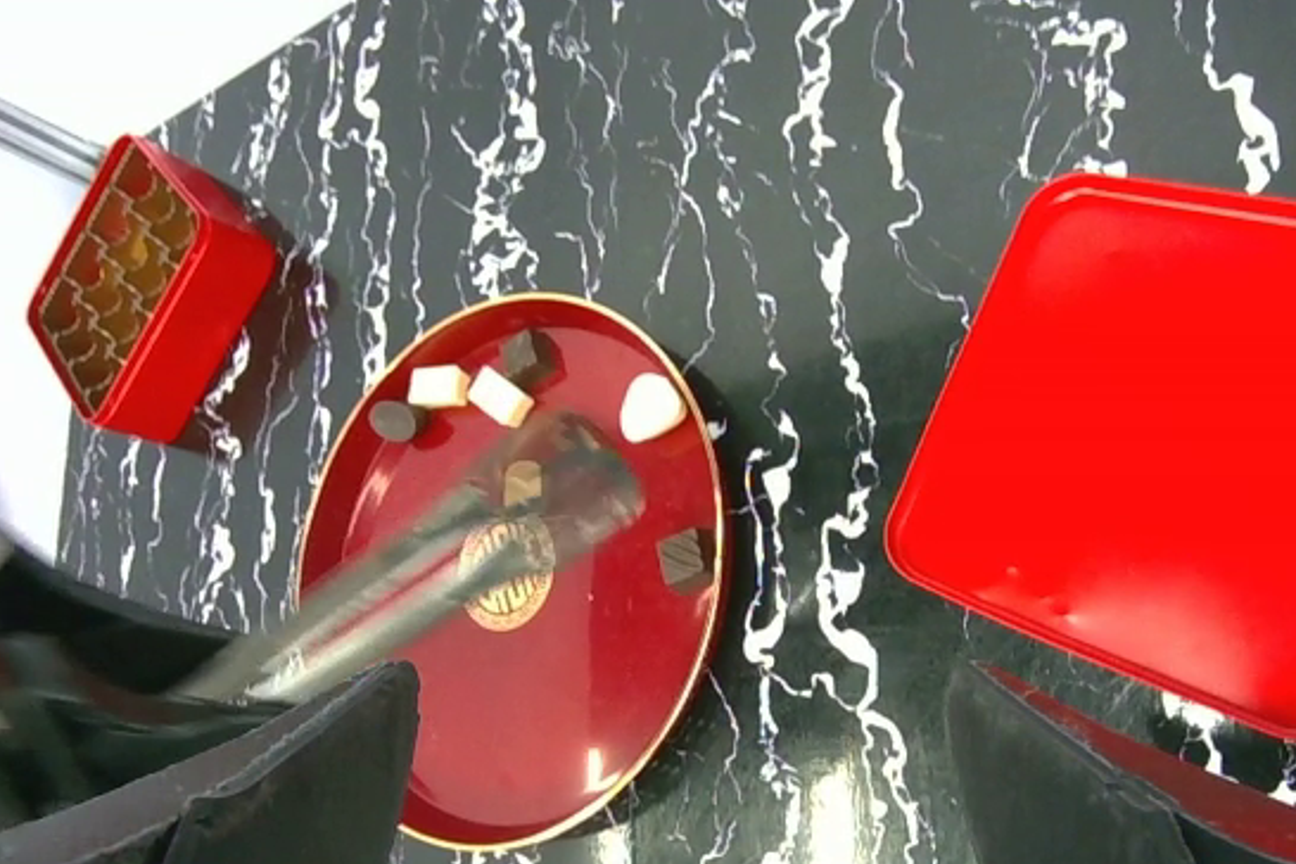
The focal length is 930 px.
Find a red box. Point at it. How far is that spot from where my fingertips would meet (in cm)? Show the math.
Where the fingertips would meet: at (677, 684), depth ~ 14.9 cm
Red box: at (153, 281), depth ~ 69.8 cm
Forward = object depth - fingertip depth = 69.8 - 14.9 = 54.9 cm
Right of the fingertips ~ -40.4 cm
Down from the fingertips ~ -23.3 cm
Total distance = sqrt(forward**2 + right**2 + down**2) = sqrt(54.9**2 + (-40.4)**2 + (-23.3)**2) = 72.0 cm
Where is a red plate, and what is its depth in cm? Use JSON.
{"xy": [1171, 468], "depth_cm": 35.8}
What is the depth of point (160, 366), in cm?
67.9
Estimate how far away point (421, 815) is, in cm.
51.1
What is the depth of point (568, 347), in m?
0.524
